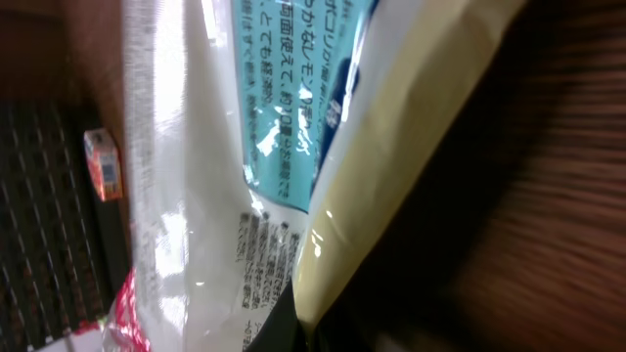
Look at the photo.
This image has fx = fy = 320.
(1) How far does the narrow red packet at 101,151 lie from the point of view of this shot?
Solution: approx. 0.36 m
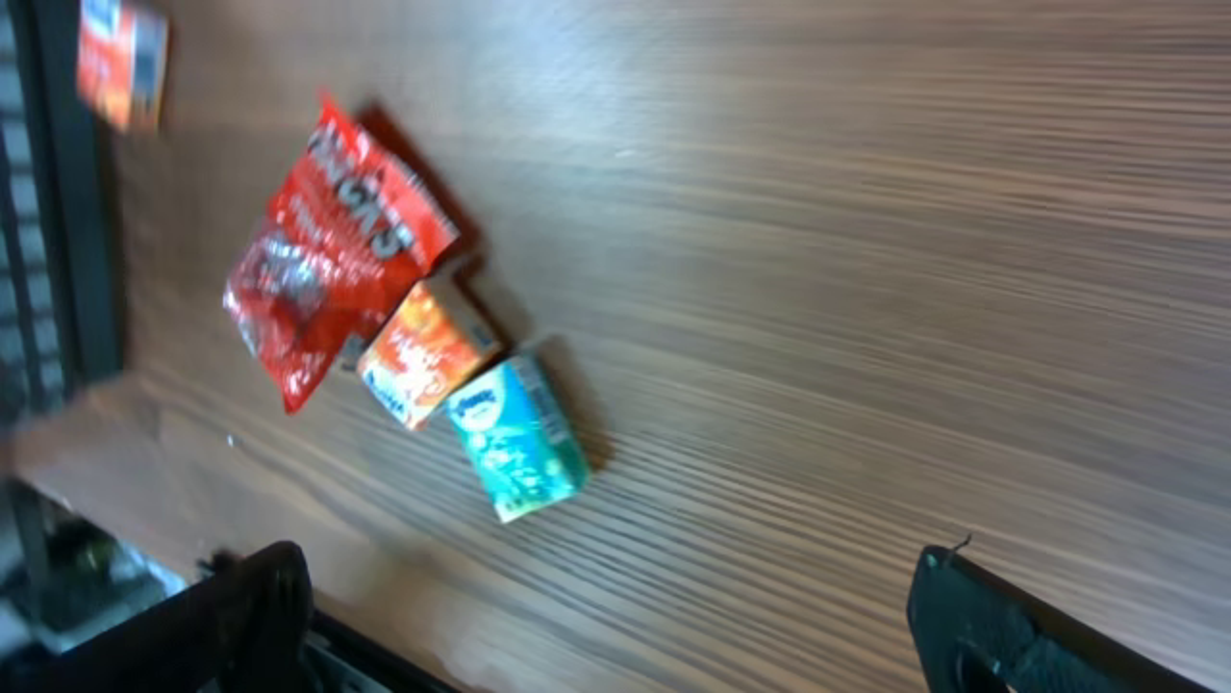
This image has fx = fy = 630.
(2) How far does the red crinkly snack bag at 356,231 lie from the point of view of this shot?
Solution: approx. 0.32 m
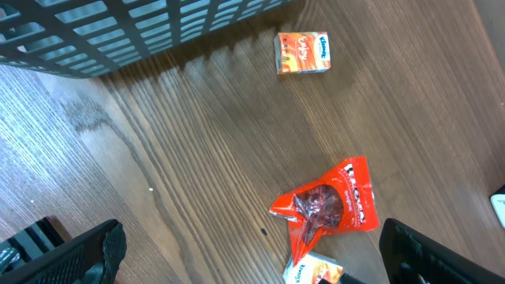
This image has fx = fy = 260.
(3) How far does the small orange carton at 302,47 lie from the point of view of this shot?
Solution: approx. 0.35 m
